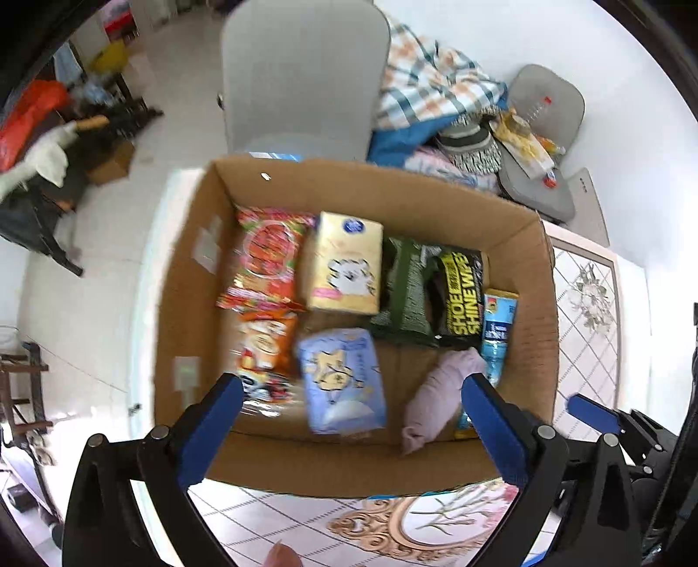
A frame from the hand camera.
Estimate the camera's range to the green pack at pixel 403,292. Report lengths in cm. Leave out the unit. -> 23.1
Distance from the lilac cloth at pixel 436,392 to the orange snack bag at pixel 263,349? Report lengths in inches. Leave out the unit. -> 6.1
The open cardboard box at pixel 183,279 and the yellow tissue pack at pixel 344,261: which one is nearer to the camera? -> open cardboard box
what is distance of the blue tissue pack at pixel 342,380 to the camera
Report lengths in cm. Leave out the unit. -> 22.7
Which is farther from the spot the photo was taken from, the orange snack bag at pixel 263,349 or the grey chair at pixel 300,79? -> grey chair
